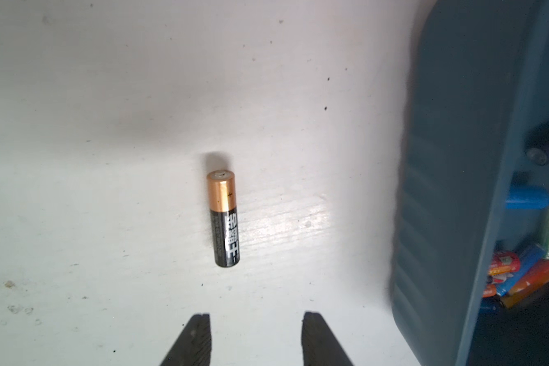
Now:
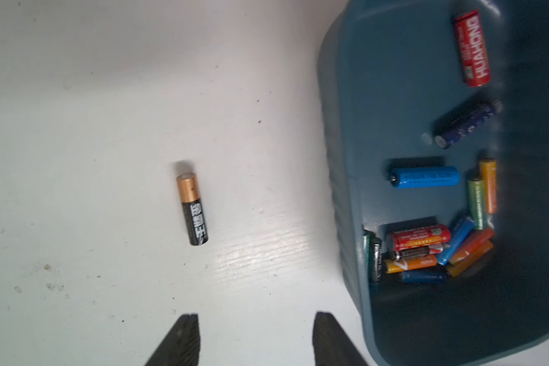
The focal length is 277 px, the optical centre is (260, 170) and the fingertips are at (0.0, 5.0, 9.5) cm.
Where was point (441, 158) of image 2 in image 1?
[526, 175]
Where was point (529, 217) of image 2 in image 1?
out of view
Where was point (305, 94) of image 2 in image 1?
[390, 77]
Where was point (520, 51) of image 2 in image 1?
out of view
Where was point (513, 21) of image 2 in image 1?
out of view
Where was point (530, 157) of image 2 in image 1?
out of view
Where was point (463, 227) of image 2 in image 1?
[531, 255]
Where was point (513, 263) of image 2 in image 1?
out of view
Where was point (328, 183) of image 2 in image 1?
[395, 194]
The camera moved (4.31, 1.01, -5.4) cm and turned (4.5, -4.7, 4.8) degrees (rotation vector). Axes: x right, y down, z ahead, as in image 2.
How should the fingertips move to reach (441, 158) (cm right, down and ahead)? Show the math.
Same point in image 1: (526, 175)
Lens distortion: small
With the camera's turn undone = (526, 175) rotated by (-4.5, 4.7, -4.8) degrees = (574, 173)
Disparity in x = 574 − 441 = 133 px
Pixels from centre = 574 − 260 = 314 px
Depth = (focal length × move right − pixels from centre × move ahead) / disparity = (277 × 4.31 − 314 × (-5.4)) / 133 = (1193.87 − (-1695.6)) / 133 = 2889.47 / 133 = 21.7 cm
Right of the camera = (x − centre x) × depth / focal length = (441 − 260) × 21.7 / 277 = 14.2 cm
Down from the camera = (y − centre y) × depth / focal length = (158 − 170) × 21.7 / 277 = -0.9 cm
Offset = (right, down, depth) − fingertips = (14.2, -0.9, 21.7) − (0.0, 5.0, 9.5) = (14.2, -5.9, 12.2) cm
Would closing now pinch that exact spot? no
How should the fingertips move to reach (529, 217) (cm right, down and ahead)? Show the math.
Same point in image 1: out of view, so can't triangulate
Depth ≈ 21.3 cm
Right of the camera ≈ 20.8 cm
Down from the camera ≈ 3.4 cm
Offset = (right, down, depth) − fingertips = (20.8, 3.4, 21.3) − (0.0, 5.0, 9.5) = (20.8, -1.6, 11.8) cm
Would closing now pinch that exact spot? no
